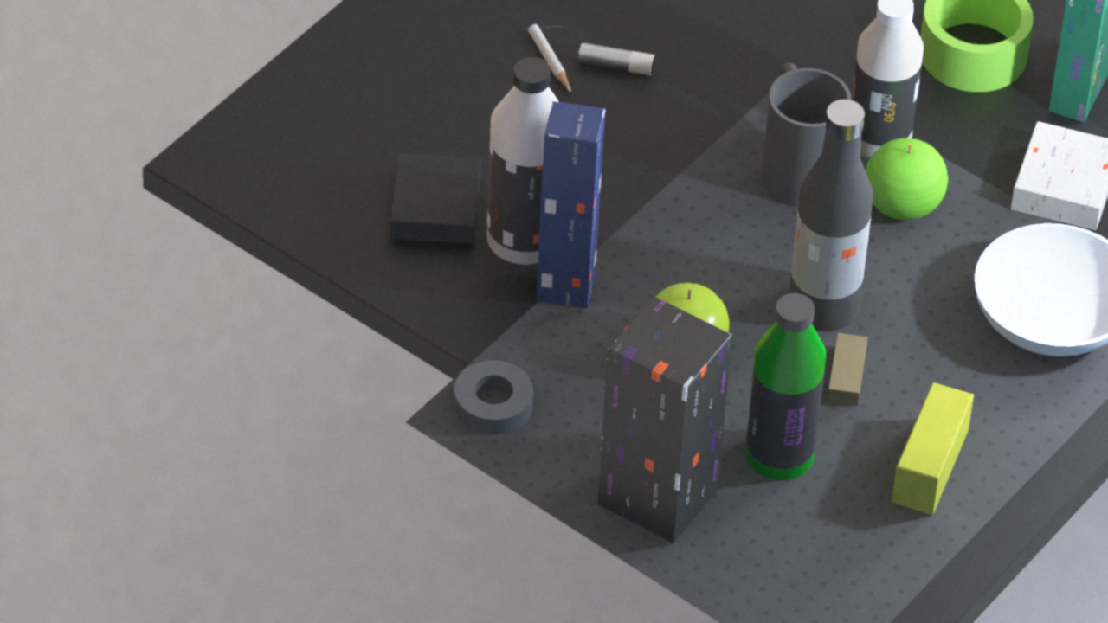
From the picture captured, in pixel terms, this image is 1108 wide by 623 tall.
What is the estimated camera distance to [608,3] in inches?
165.83

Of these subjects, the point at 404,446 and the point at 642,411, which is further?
the point at 404,446

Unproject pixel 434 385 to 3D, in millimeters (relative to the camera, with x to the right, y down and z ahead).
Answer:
(-126, 78, 4960)

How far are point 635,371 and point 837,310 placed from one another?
31.7 cm

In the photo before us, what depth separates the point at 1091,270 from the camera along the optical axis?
399.2cm

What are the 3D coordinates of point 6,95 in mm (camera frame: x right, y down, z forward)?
(-606, -239, 5223)

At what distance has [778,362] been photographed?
374.9 cm

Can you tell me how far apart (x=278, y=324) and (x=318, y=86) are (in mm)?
909

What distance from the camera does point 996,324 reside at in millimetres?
3918

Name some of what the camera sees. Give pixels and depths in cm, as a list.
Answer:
- box (1063, 176): 404.6 cm
- bottle (786, 393): 376.5 cm

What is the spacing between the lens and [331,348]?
4990 mm

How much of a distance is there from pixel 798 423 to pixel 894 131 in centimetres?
38.2

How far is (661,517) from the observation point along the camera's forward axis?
3782 mm

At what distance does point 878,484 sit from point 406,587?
1.028 metres

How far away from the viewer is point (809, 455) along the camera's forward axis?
383.9cm

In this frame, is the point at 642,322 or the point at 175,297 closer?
the point at 642,322

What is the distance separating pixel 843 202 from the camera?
12.623 ft

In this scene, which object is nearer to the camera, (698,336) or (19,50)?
(698,336)
